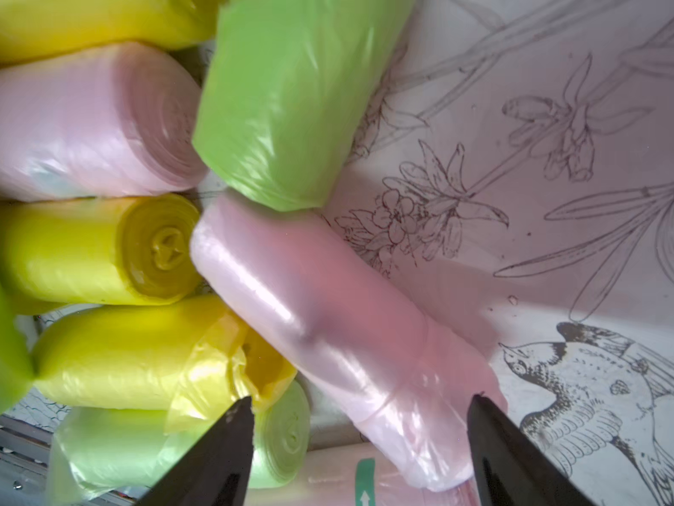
Estimate the distance between the fingertips and the pink roll located at x=75, y=125.
A: 0.032 m
B: 0.065 m
C: 0.278 m
D: 0.135 m
D
For the TCP to reach the green roll located at x=304, y=54, what translation is needed in the TCP frame?
A: 0.017 m to the left, 0.098 m down, 0.031 m forward
B: 0.017 m to the left, 0.098 m up, 0.031 m forward
B
